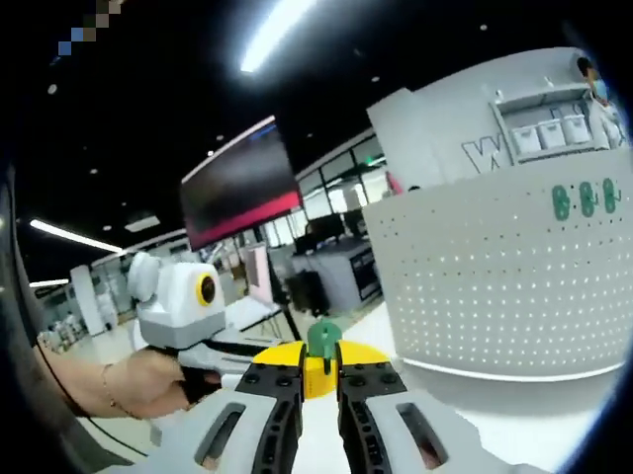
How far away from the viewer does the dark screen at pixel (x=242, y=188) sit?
Somewhere near 68.0 cm.
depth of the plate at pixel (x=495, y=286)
It's 22.6 cm away.
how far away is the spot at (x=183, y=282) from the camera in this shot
About 12.5 cm from the camera.
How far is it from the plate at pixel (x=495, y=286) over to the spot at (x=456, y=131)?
About 269.6 cm apart.
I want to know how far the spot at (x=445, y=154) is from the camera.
217.7 cm, roughly.
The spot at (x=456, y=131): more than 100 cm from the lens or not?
Yes
